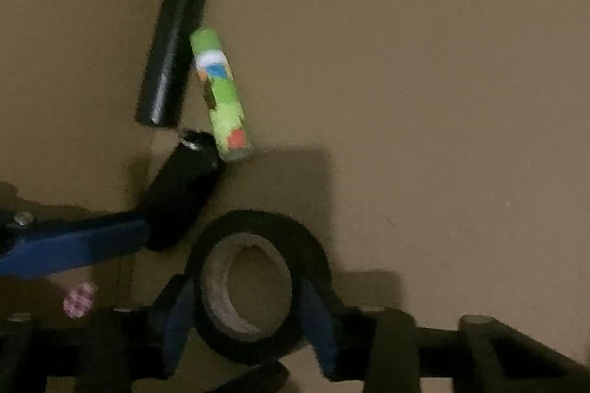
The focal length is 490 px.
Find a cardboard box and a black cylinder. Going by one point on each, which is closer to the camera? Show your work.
Cardboard box: pixel (482, 8), depth ~ 18.8 cm
Black cylinder: pixel (164, 82), depth ~ 25.7 cm
Compare the depths: 18.8 < 25.7
Answer: cardboard box
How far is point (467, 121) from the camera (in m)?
0.190
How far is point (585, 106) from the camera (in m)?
0.161
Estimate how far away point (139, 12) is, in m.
0.252
